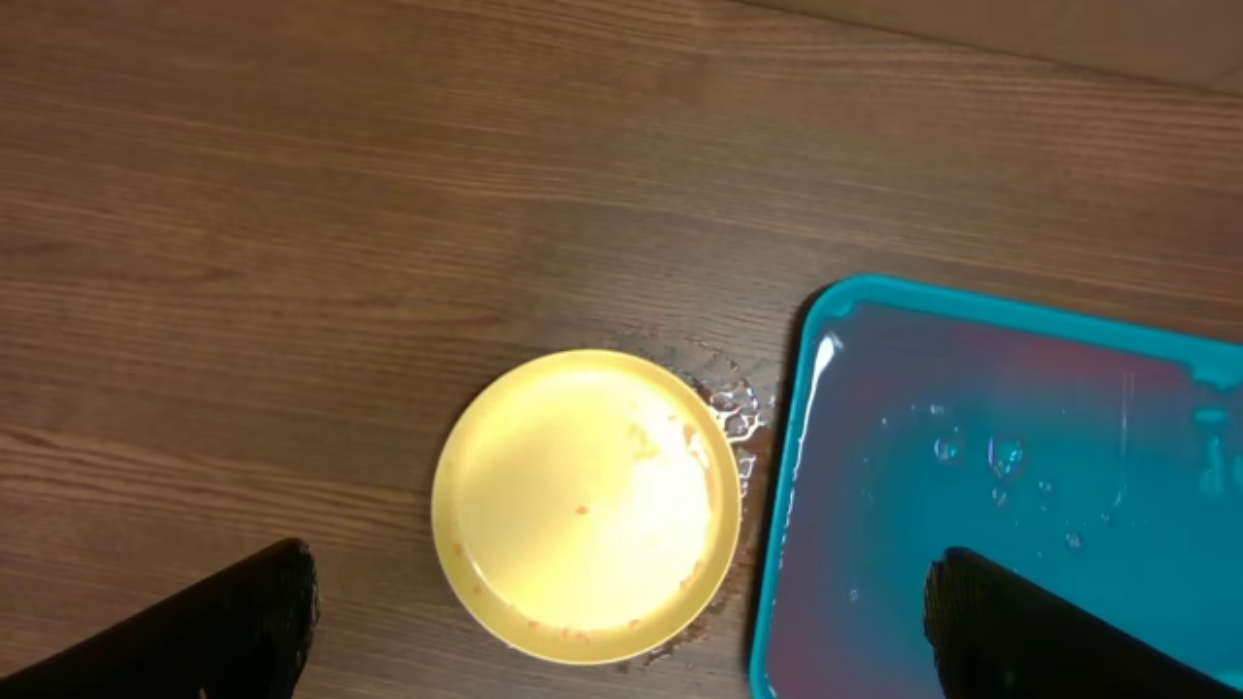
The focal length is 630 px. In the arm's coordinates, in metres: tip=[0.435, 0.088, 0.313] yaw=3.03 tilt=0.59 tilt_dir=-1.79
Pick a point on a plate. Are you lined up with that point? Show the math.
Plate: pixel (589, 499)
Where the gripper would land: (588, 465)
Error right in the picture ≈ 0.001 m
Error up in the picture ≈ -0.022 m
Picture right, in the arm's axes = (cos(yaw), sin(yaw)) = (cos(3.03), sin(3.03)) = (-0.994, 0.111)
Picture up, in the arm's axes = (-sin(yaw), cos(yaw)) = (-0.111, -0.994)
Move = error right × picture right + error up × picture up = 0.001 × (-0.994, 0.111) + (-0.022) × (-0.111, -0.994) = (0.001, 0.022) m
Goal = tip + move = (0.435, 0.088) + (0.001, 0.022) = (0.436, 0.110) m
Distance to move = √(0.001² + 0.022²) = 0.022 m
Lined up (within 0.02 m)? 0.022 ≥ 0.02, so no
